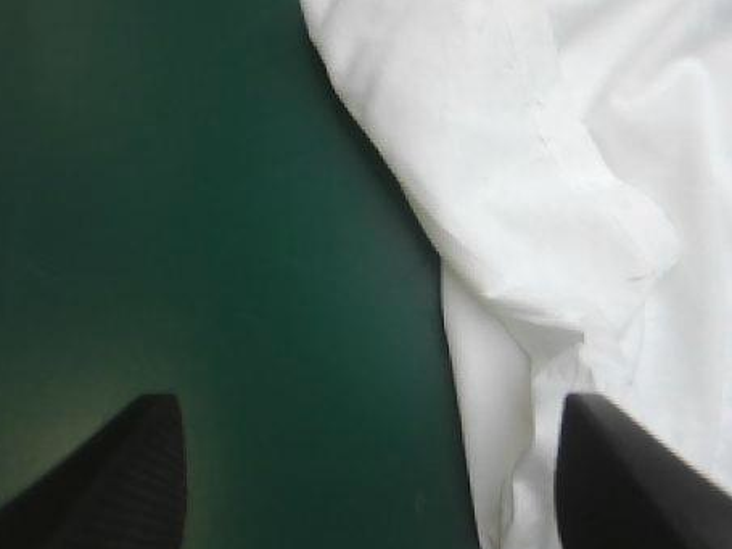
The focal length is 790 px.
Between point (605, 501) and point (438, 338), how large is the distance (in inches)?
9.06

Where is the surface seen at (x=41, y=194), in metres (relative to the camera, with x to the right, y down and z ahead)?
(-0.144, -0.036, 0.353)

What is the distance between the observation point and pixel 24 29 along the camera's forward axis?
0.36 meters

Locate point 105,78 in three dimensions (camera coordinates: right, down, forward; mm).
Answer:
(-118, -89, 358)

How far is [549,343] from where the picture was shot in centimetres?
31.4

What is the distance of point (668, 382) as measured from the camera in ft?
1.04

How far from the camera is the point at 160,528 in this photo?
0.11m

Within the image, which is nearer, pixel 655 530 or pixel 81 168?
pixel 655 530

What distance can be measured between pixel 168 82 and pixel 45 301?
110 millimetres

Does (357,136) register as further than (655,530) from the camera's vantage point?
Yes

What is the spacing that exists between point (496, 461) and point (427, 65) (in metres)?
0.16

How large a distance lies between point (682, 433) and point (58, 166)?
28.5 cm

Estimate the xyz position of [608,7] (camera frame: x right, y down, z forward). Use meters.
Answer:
(0.105, -0.115, 0.340)

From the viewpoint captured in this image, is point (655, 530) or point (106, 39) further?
point (106, 39)

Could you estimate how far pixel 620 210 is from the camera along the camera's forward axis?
1.082ft

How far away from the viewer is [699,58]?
33.4cm

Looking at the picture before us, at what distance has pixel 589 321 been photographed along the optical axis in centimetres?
30.5

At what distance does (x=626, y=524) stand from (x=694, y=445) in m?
0.24

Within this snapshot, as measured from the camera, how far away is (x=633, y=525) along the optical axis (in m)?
0.09

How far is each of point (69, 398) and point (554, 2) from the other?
26.7 cm

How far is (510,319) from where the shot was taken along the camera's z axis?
12.42 inches
